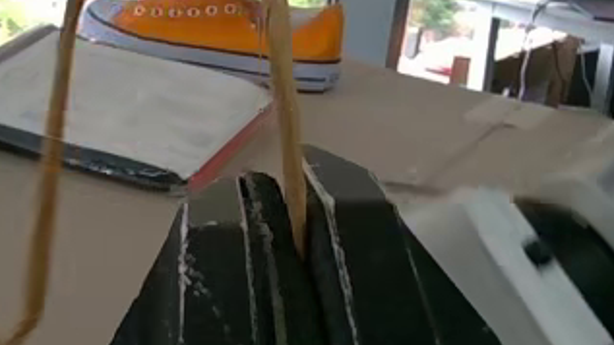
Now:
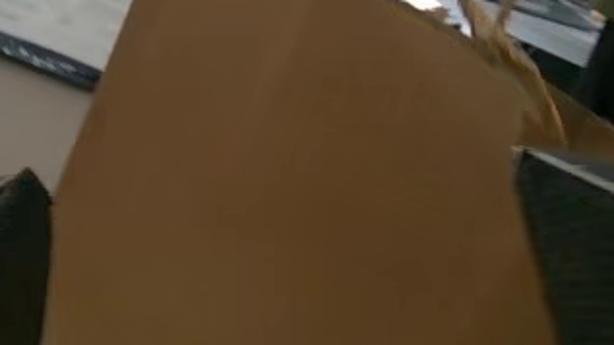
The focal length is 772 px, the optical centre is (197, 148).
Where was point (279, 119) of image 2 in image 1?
hidden
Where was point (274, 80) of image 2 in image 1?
hidden
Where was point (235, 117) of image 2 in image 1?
hidden
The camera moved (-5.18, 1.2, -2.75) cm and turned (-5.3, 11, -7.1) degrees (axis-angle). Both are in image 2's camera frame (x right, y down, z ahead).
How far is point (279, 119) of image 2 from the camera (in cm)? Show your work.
Same point in image 1: hidden, so can't triangulate
Estimated depth ≈ 17.8 cm
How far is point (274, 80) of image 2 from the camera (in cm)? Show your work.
Same point in image 1: hidden, so can't triangulate
Estimated depth ≈ 18.3 cm
